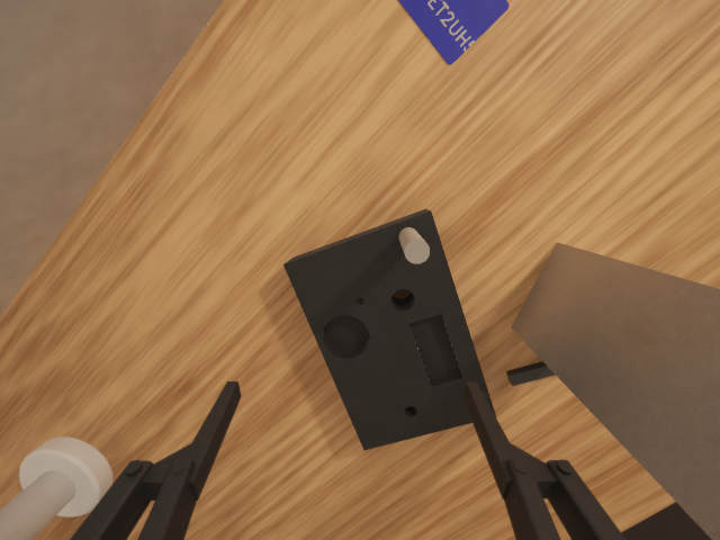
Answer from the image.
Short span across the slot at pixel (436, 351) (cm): 3
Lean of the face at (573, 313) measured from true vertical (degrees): 0
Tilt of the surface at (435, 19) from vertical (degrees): 90
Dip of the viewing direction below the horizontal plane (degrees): 75
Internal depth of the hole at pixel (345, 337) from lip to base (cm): 1
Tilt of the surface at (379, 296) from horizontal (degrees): 0
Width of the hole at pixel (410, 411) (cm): 1
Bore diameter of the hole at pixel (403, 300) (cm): 2
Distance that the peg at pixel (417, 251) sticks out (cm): 6
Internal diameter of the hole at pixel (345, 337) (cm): 4
